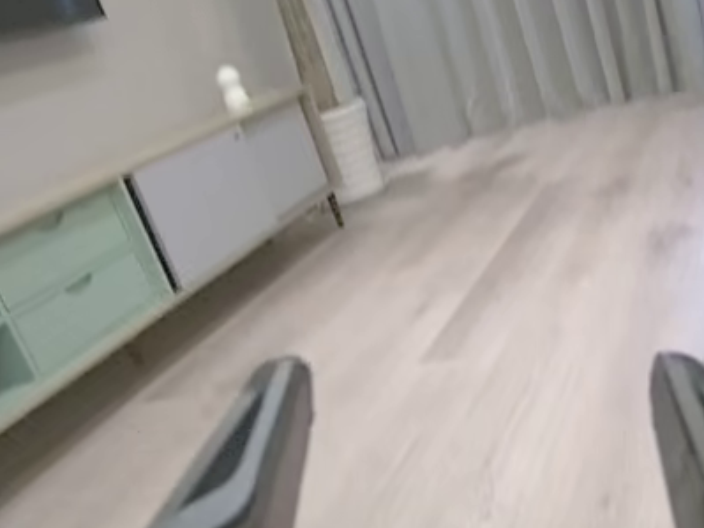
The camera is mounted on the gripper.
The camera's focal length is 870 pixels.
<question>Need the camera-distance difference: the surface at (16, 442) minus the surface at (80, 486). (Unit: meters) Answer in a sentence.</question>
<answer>Behind the surface at (80, 486), at a greater camera distance, sits the surface at (16, 442), by 0.37 m.</answer>
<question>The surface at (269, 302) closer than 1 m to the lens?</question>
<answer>No.</answer>
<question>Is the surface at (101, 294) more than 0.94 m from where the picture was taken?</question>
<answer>Yes.</answer>
